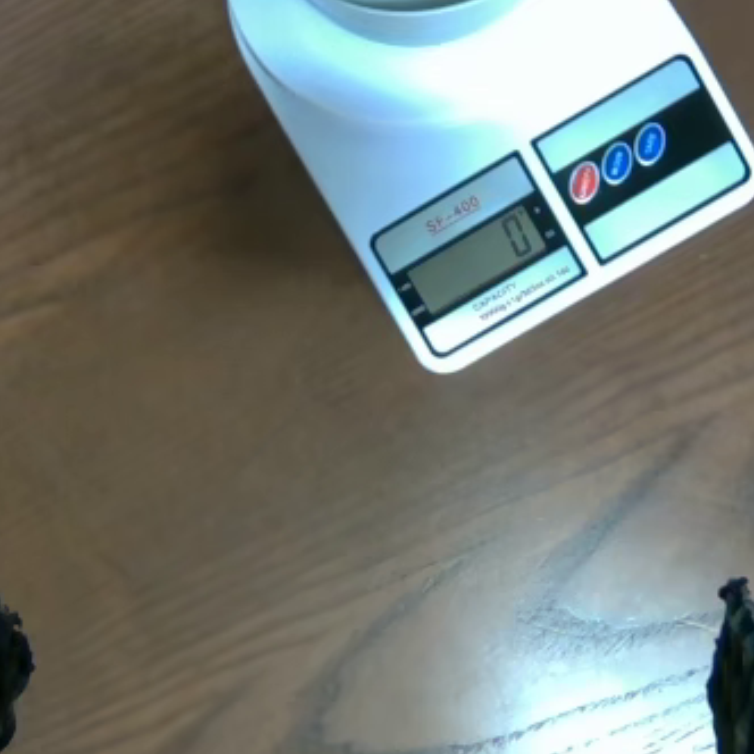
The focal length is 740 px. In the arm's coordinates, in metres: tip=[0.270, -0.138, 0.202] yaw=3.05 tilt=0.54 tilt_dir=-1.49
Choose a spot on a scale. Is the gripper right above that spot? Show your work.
Scale: at (500, 107)
Going straight down, the gripper lands at: (420, 506)
Gap right in the picture ≈ 0.031 m
Gap up in the picture ≈ 0.153 m
Picture right, in the arm's axes = (cos(yaw), sin(yaw)) = (cos(3.05), sin(3.05)) = (-0.996, 0.091)
Picture up, in the arm's axes = (-sin(yaw), cos(yaw)) = (-0.091, -0.996)
Move = gap right × picture right + gap up × picture up = 0.031 × (-0.996, 0.091) + 0.153 × (-0.091, -0.996) = (-0.045, -0.150) m
Goal = tip + move = (0.270, -0.138) + (-0.045, -0.150) = (0.225, -0.288) m
Distance to move = √((-0.045)² + (-0.150)²) = 0.157 m
Lined up (within 0.02 m)? 0.157 ≥ 0.02, so no
